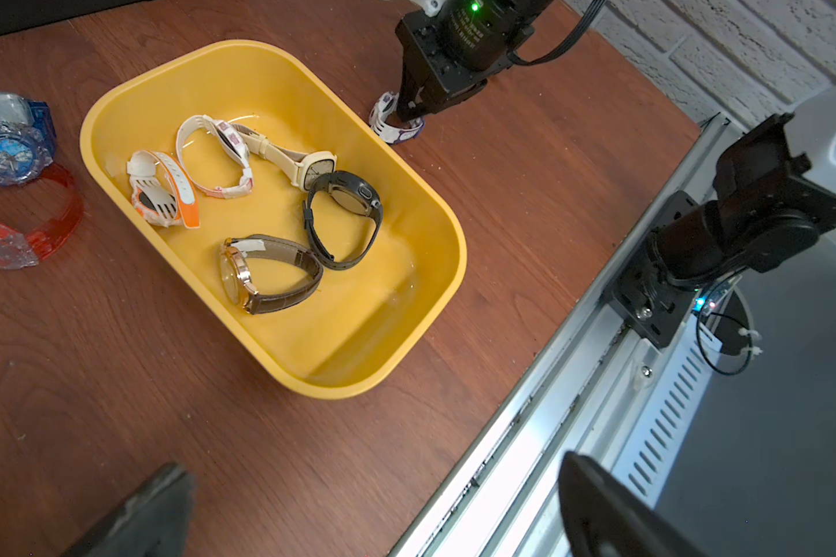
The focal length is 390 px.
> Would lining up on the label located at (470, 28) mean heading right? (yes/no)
yes
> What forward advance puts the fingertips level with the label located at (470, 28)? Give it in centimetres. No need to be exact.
about 26 cm
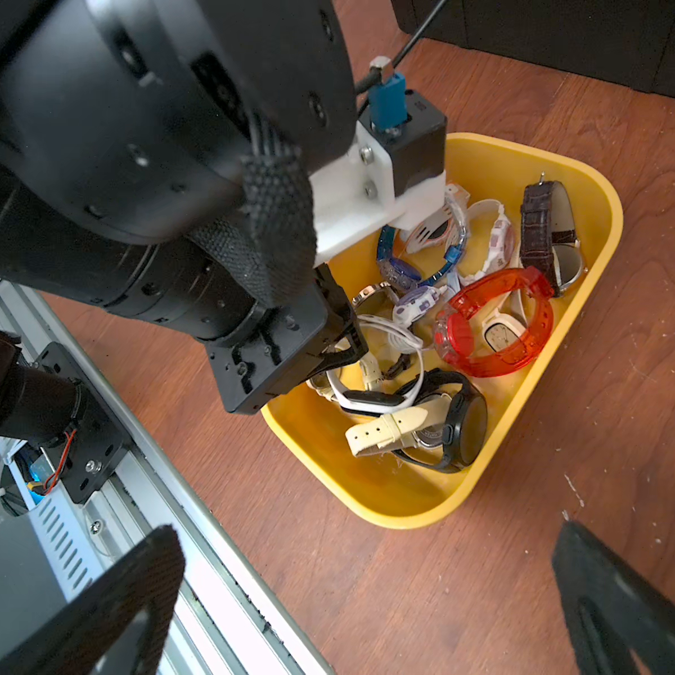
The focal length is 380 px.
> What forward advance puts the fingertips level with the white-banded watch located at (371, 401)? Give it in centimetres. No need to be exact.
about 15 cm
